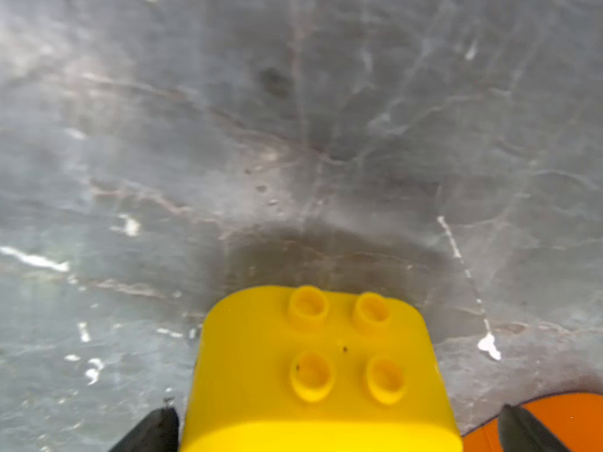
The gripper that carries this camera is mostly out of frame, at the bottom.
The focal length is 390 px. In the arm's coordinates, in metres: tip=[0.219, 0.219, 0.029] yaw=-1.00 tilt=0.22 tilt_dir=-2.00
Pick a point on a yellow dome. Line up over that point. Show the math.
Yellow dome: at (316, 373)
Spot straight below the gripper: (344, 430)
Gap right in the picture ~ -0.006 m
Gap up in the picture ~ 0.025 m
Picture right, in the arm's axes = (cos(yaw), sin(yaw)) = (cos(-1.00), sin(-1.00)) = (0.540, -0.841)
Picture up, in the arm's axes = (-sin(yaw), cos(yaw)) = (0.841, 0.540)
Move = gap right * picture right + gap up * picture up = -0.006 * (0.540, -0.841) + 0.025 * (0.841, 0.540) = (0.018, 0.019) m
New position = tip + move = (0.219, 0.219) + (0.018, 0.019) = (0.237, 0.238) m
Length of the move = sqrt(0.018**2 + 0.019**2) = 0.026 m
Lined up before the move (within 0.02 m)? 0.026 >= 0.02, so no
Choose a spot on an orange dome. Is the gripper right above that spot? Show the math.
Orange dome: at (591, 438)
Spot straight below the gripper: (344, 430)
Gap right in the picture ~ 0.090 m
Gap up in the picture ~ -0.047 m
Picture right, in the arm's axes = (cos(yaw), sin(yaw)) = (cos(-1.00), sin(-1.00)) = (0.540, -0.841)
Picture up, in the arm's axes = (-sin(yaw), cos(yaw)) = (0.841, 0.540)
Move = gap right * picture right + gap up * picture up = 0.090 * (0.540, -0.841) + (-0.047) * (0.841, 0.540) = (0.009, -0.101) m
New position = tip + move = (0.219, 0.219) + (0.009, -0.101) = (0.228, 0.118) m
Length of the move = sqrt(0.009**2 + (-0.101)**2) = 0.101 m
Lined up (within 0.02 m)? 0.101 >= 0.02, so no
